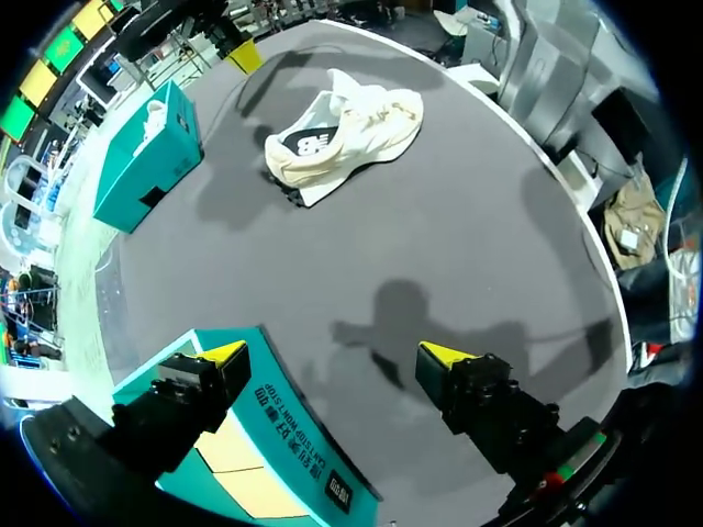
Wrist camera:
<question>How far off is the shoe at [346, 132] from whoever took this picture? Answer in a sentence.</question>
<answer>The distance between the lens and the shoe at [346, 132] is 268 millimeters.</answer>
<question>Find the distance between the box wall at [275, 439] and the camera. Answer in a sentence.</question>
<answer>Along the camera's viewing axis, the box wall at [275, 439] is 184 millimeters out.</answer>
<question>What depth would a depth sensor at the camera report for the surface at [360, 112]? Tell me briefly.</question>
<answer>The surface at [360, 112] is at a depth of 259 millimeters.</answer>
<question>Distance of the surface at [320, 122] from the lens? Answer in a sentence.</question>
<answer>The z-distance from the camera to the surface at [320, 122] is 301 millimeters.</answer>
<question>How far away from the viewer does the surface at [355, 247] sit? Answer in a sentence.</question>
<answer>The z-distance from the camera to the surface at [355, 247] is 327 millimeters.</answer>
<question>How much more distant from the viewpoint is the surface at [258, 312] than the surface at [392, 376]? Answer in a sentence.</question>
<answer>The depth gap between the surface at [392, 376] and the farther surface at [258, 312] is 46 millimeters.</answer>
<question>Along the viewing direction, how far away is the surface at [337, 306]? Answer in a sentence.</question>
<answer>Judging by eye, the surface at [337, 306] is 312 millimeters from the camera.</answer>
